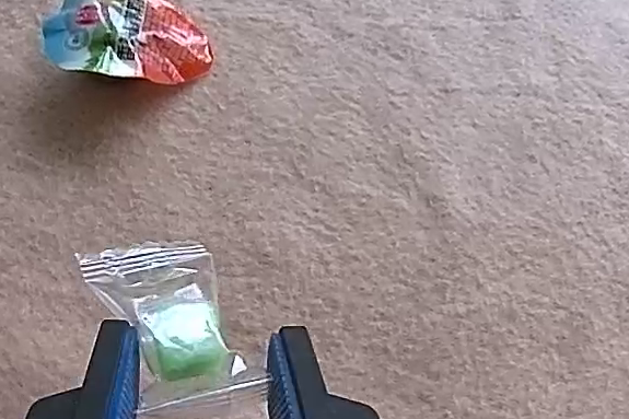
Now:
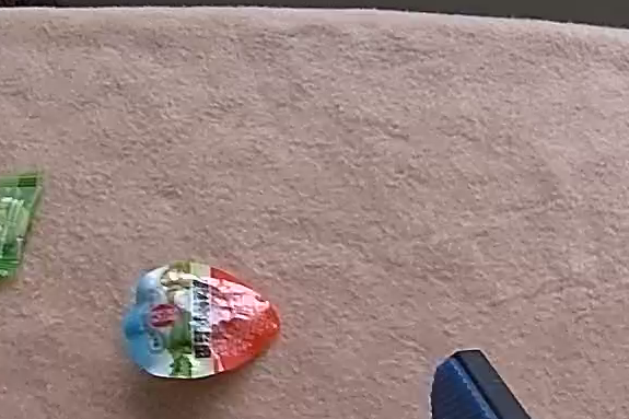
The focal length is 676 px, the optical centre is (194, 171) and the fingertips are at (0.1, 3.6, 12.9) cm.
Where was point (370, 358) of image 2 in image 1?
[306, 110]
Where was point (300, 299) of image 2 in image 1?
[238, 45]
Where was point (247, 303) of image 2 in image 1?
[182, 30]
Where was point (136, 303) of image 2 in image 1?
[62, 7]
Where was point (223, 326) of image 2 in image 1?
[153, 40]
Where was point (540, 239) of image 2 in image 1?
[499, 47]
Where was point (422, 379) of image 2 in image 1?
[362, 141]
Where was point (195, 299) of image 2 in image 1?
[127, 10]
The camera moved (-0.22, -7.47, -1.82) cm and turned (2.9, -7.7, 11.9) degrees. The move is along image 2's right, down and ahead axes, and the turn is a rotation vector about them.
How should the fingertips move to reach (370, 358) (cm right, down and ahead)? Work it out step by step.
Match in image 1: (306, 110)
Lens distortion: large, but it mostly cancels out here
Without the rotation = (306, 110) rotated by (-2.9, 7.7, -11.9) degrees = (389, 111)
Shift in y = 111 - 358 = -247 px
Pixels from centre = 111 - 171 = -60 px
Depth = (focal length * move down - pixels from centre * move ahead) / shift = (676 * (-7.47) - (-60) * (-1.82)) / (-247) = (-5049.72 - 109.2) / (-247) = -5158.92 / (-247) = 20.9 cm
Right of the camera ~ 5.7 cm
Down from the camera ~ 6.1 cm
Offset = (right, down, depth) - fingertips = (5.7, 6.1, 20.9) - (0.1, 3.6, 12.9) = (5.6, 2.5, 8.0) cm
Would the fingertips close on that exact spot? no
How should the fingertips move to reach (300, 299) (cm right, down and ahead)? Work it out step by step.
Match in image 1: (238, 45)
Lens distortion: small
Without the rotation = (238, 45) rotated by (-2.9, 7.7, -11.9) degrees = (305, 62)
Shift in y = 62 - 299 = -237 px
Pixels from centre = 62 - 171 = -109 px
Depth = (focal length * move down - pixels from centre * move ahead) / shift = (676 * (-7.47) - (-109) * (-1.82)) / (-237) = (-5049.72 - 198.38) / (-237) = -5248.1 / (-237) = 22.1 cm
Right of the camera ~ 3.6 cm
Down from the camera ~ 4.3 cm
Offset = (right, down, depth) - fingertips = (3.6, 4.3, 22.1) - (0.1, 3.6, 12.9) = (3.5, 0.7, 9.2) cm
Would the fingertips close on that exact spot? no
